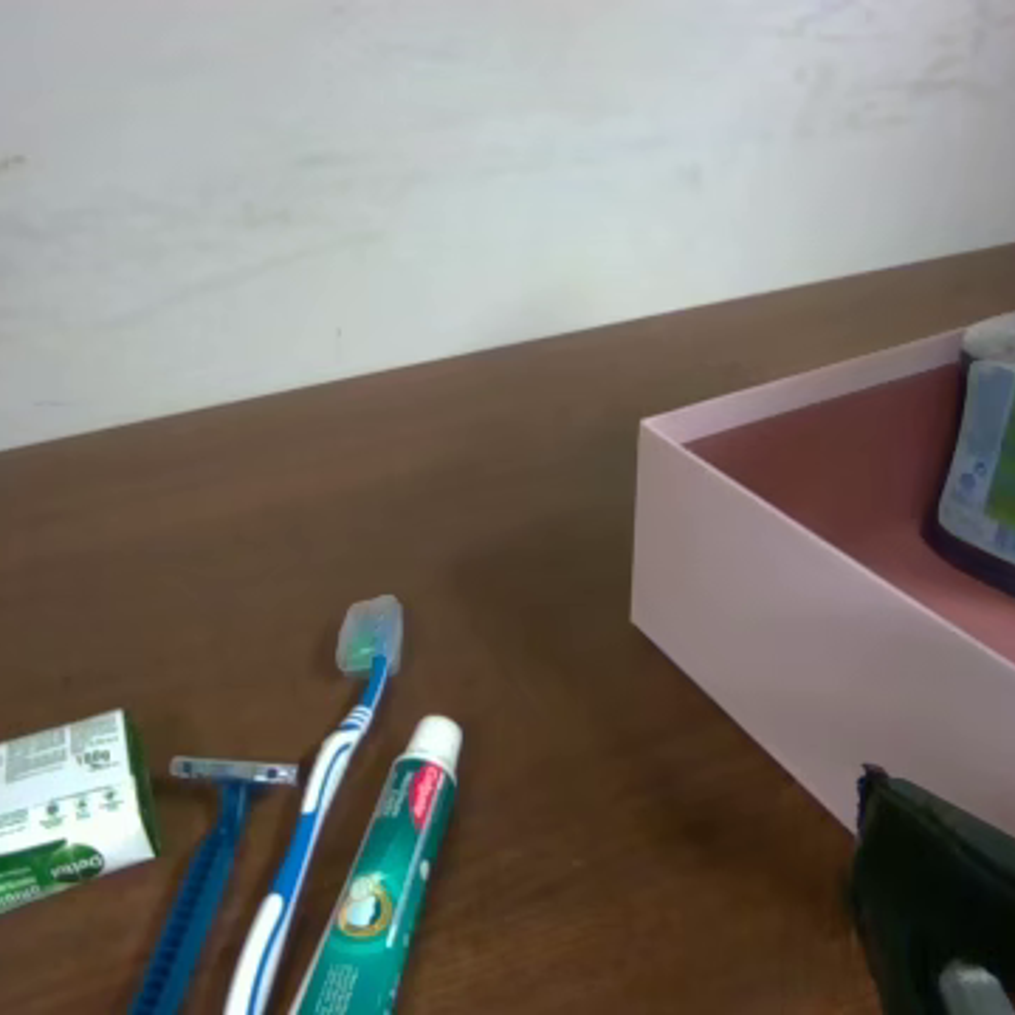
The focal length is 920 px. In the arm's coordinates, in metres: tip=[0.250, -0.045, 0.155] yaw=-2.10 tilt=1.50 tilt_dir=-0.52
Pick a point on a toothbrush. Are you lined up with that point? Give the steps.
Toothbrush: at (373, 618)
Where the gripper would land if lowered vertically: below the image
Gap right in the image ≈ -0.031 m
Gap up in the image ≈ 0.240 m
Image right, in the arm's axes = (cos(yaw), sin(yaw)) = (cos(-2.10), sin(-2.10)) = (-0.505, -0.863)
Image up, in the arm's axes = (-sin(yaw), cos(yaw)) = (0.863, -0.505)
Move = gap right × image right + gap up × image up = -0.031 × (-0.505, -0.863) + 0.240 × (0.863, -0.505) = (0.223, -0.094) m
Target = tip + move = (0.250, -0.045) + (0.223, -0.094) = (0.473, -0.139) m
Length of the move = √(0.223² + (-0.094)²) = 0.242 m
Lined up (within 0.02 m)? 0.242 ≥ 0.02, so no
